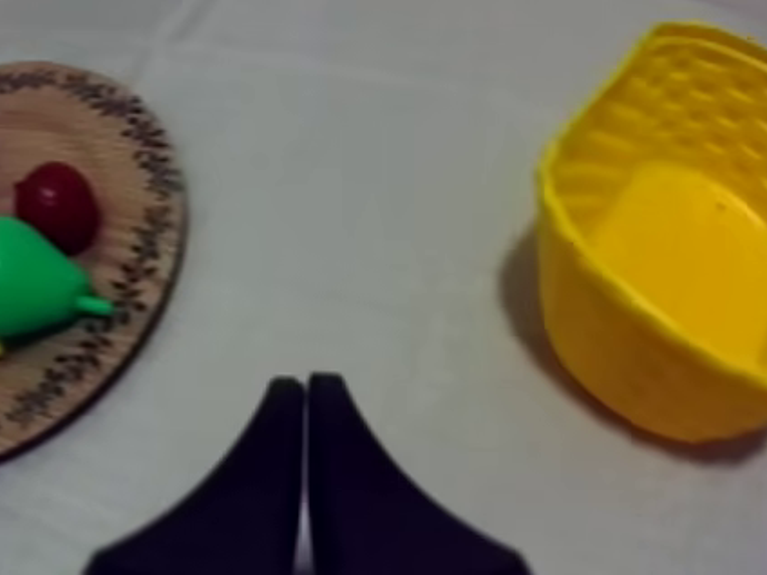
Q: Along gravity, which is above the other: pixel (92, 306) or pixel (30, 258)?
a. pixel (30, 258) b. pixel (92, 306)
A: a.
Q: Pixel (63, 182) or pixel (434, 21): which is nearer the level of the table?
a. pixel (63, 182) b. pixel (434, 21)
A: b.
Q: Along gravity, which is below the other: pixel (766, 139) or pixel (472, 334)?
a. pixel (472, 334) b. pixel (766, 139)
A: a.
